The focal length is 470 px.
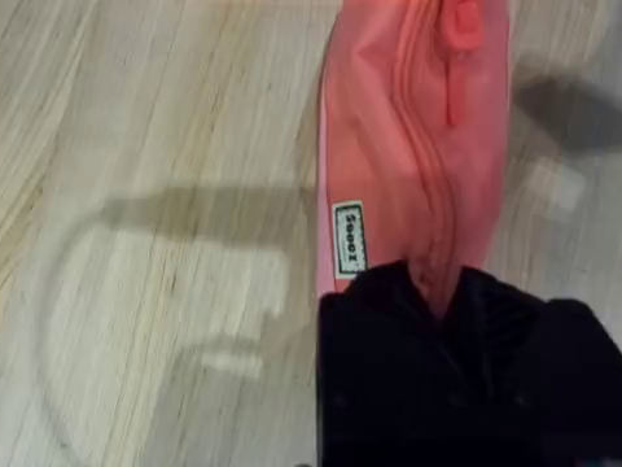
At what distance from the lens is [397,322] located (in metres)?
0.148

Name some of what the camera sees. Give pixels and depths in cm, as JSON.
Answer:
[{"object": "fabric", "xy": [417, 143], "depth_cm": 18.0}]

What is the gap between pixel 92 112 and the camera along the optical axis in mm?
257

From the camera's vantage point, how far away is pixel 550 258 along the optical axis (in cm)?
26.9

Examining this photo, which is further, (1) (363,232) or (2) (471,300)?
(1) (363,232)

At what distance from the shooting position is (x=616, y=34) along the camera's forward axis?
27.8cm

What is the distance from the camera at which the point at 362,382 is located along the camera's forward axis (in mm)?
128

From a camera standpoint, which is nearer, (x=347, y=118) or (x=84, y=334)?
(x=347, y=118)

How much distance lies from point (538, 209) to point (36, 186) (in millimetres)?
278

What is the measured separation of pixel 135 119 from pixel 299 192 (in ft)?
0.323

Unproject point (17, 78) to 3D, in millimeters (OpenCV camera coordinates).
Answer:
(-159, -84, 256)

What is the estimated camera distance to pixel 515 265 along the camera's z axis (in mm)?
268

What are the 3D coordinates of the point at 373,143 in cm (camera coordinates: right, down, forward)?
(2.5, -3.5, 18.5)

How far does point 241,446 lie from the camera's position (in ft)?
0.834

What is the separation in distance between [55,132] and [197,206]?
0.086 metres

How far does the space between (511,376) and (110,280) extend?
0.673 ft

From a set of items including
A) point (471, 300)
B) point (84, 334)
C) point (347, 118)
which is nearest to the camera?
point (471, 300)

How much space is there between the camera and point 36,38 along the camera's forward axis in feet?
0.845
